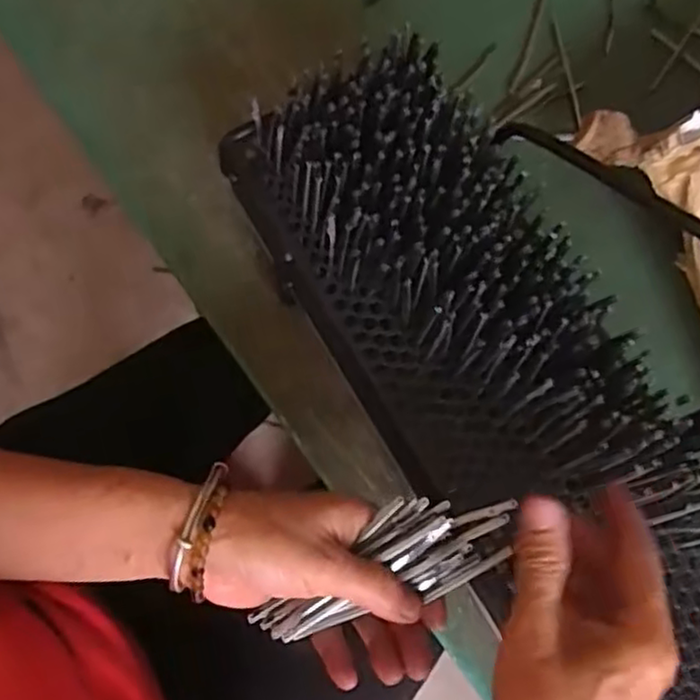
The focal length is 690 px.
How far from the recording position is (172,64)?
23.73 inches

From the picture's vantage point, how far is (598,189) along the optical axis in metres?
0.526

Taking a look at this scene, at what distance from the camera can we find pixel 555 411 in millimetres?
382

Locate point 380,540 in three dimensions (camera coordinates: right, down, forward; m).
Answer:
(0.016, 0.097, 0.342)

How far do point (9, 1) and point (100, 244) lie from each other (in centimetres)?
63.7

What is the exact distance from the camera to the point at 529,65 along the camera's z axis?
0.581m

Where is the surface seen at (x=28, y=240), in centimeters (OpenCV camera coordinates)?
(-56.6, -18.6, 125.2)

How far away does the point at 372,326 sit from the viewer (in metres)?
0.419

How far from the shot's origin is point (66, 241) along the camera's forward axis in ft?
4.024

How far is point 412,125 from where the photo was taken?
414 millimetres

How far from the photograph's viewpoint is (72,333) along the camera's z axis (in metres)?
1.163

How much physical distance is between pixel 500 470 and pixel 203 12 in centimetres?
47.0

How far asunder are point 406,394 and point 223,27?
1.268 feet

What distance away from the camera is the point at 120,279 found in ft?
3.932

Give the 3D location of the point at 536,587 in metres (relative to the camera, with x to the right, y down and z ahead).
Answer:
(0.079, 0.102, 0.287)
